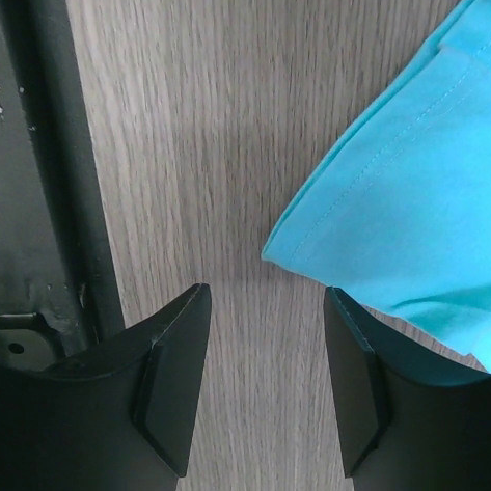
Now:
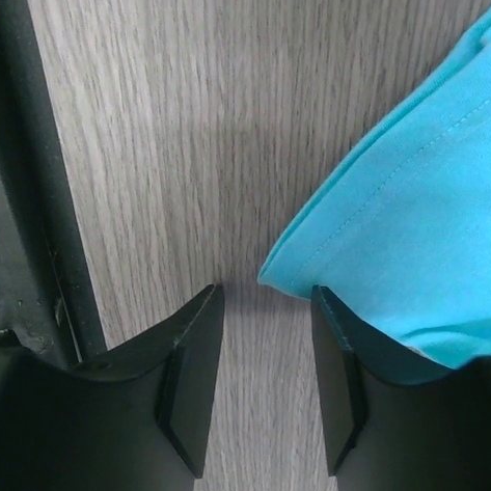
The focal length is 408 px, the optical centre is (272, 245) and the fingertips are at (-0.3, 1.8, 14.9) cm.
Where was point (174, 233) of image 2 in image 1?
[188, 217]
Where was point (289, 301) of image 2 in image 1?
[289, 277]
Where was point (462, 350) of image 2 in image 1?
[443, 317]
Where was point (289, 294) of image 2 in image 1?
[289, 270]
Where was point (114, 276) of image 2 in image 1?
[134, 259]
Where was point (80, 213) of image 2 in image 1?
[106, 202]
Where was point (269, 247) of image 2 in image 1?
[270, 228]
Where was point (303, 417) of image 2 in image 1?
[304, 392]
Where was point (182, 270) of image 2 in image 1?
[194, 251]
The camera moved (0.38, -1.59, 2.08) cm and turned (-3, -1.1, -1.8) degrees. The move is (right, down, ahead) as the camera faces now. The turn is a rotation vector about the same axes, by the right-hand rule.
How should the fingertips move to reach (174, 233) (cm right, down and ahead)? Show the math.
Same point in image 1: (188, 217)
Lens distortion: small
With the camera's turn undone = (188, 217) rotated by (3, 1.1, 1.8) degrees = (197, 193)
Shift in y = 193 − 233 = -40 px
Pixels from centre = 193 − 245 = -52 px
Depth = (focal length × move down − pixels from centre × move ahead) / shift = (408 × (-1.59) − (-52) × 2.08) / (-40) = (-648.72 − (-108.16)) / (-40) = -540.56 / (-40) = 13.5 cm
Right of the camera = (x − centre x) × depth / focal length = (174 − 272) × 13.5 / 408 = -3.2 cm
Down from the camera = (y − centre y) × depth / focal length = (233 − 245) × 13.5 / 408 = -0.4 cm
Offset = (right, down, depth) − fingertips = (-3.2, -0.4, 13.5) − (-0.3, 1.8, 14.9) = (-2.9, -2.2, -1.4) cm
Would the fingertips close on that exact spot? no
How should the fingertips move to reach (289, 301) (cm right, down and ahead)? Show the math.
Same point in image 1: (289, 277)
Lens distortion: small
With the camera's turn undone = (289, 277) rotated by (3, 1.1, 1.8) degrees = (296, 256)
Shift in y = 256 − 301 = -45 px
Pixels from centre = 256 − 245 = 11 px
Depth = (focal length × move down − pixels from centre × move ahead) / shift = (408 × (-1.59) − 11 × 2.08) / (-45) = (-648.72 − 22.88) / (-45) = -671.6 / (-45) = 14.9 cm
Right of the camera = (x − centre x) × depth / focal length = (289 − 272) × 14.9 / 408 = 0.6 cm
Down from the camera = (y − centre y) × depth / focal length = (301 − 245) × 14.9 / 408 = 2.0 cm
Offset = (right, down, depth) − fingertips = (0.6, 2.0, 14.9) − (-0.3, 1.8, 14.9) = (0.9, 0.2, 0.0) cm
Would the fingertips close on that exact spot? yes
